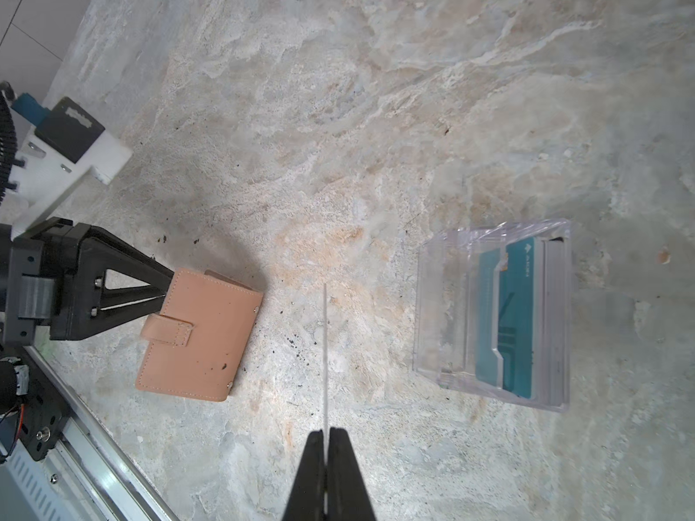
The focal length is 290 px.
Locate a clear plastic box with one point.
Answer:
(445, 315)

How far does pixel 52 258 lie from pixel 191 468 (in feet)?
0.742

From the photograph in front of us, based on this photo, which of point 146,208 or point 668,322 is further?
point 146,208

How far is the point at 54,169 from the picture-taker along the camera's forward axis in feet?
0.621

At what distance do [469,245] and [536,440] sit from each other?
0.145 metres

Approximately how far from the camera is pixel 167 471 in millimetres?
287

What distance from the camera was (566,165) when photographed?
0.251 meters

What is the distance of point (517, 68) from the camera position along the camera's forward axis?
0.901 ft

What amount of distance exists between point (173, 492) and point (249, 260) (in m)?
0.239

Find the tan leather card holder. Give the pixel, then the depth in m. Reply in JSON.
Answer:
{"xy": [199, 333], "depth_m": 0.246}

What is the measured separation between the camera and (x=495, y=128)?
27.0 cm

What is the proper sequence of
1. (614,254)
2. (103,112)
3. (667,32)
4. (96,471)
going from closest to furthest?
(614,254)
(667,32)
(96,471)
(103,112)

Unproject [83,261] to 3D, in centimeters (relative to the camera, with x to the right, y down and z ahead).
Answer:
(-19.0, 0.0, 19.8)

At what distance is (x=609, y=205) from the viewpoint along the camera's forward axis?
9.38 inches

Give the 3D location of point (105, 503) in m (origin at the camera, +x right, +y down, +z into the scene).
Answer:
(-0.270, 0.253, 0.295)

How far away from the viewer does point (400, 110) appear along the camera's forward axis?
0.970ft

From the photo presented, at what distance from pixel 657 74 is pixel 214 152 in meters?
0.409

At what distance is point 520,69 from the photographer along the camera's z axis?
0.900 feet

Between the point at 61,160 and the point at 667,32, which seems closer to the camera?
the point at 61,160
